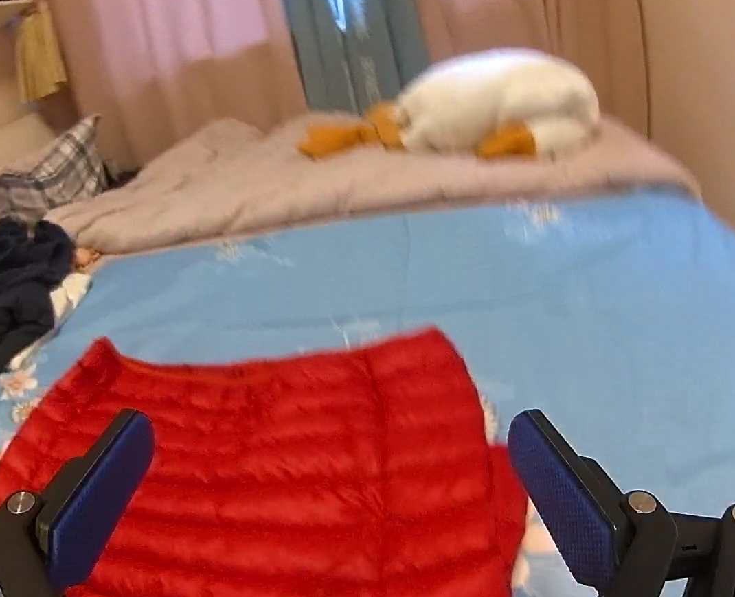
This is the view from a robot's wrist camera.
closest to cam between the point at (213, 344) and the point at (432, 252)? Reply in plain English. The closer one is the point at (213, 344).
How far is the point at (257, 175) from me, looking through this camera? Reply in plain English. About 1011 millimetres from the camera.
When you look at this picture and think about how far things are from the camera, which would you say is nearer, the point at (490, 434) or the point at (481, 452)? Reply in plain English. Should be the point at (481, 452).
